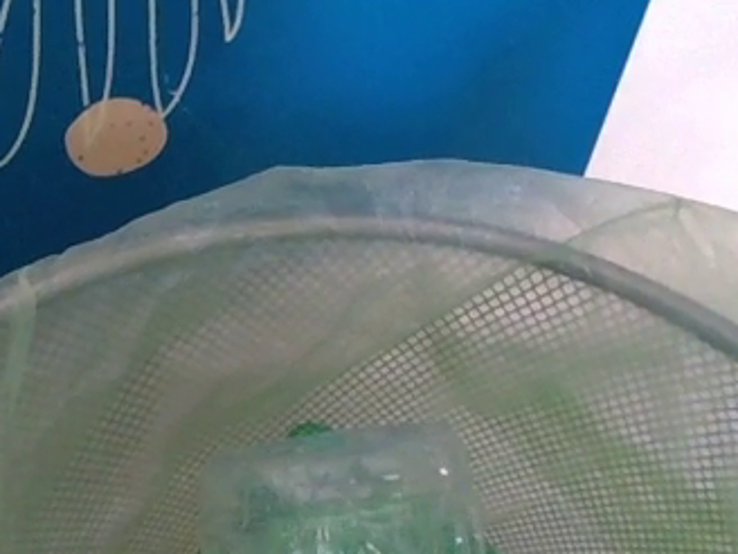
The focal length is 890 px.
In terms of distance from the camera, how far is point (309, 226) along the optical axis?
0.212 metres

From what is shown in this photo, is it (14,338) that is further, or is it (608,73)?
(608,73)

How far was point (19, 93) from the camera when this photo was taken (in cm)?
30.0

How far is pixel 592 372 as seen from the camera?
0.741 ft

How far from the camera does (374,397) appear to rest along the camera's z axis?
25.2cm

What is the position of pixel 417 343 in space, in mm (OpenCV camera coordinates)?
(13, 18, 238)

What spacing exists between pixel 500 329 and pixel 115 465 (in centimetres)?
10.5

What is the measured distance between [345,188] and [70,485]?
10.1 cm

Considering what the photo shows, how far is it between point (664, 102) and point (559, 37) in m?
0.091

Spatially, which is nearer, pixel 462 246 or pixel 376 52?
pixel 462 246

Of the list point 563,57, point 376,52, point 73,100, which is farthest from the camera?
point 563,57

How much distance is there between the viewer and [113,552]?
0.254 metres

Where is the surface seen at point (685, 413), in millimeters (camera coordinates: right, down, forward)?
(79, 34, 215)

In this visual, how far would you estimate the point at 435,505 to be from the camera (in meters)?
0.188

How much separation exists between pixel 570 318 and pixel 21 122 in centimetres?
19.9

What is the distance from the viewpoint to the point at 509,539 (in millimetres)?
275

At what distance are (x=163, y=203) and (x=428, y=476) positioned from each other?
20.5 cm

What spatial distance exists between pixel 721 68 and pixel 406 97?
6.82 inches

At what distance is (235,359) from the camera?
227 millimetres

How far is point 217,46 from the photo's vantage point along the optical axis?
315mm

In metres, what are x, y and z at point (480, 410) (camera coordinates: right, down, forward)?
(0.032, 0.038, 0.252)

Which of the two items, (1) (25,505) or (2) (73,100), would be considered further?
(2) (73,100)

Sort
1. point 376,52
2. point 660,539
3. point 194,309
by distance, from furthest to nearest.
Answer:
point 376,52 → point 660,539 → point 194,309
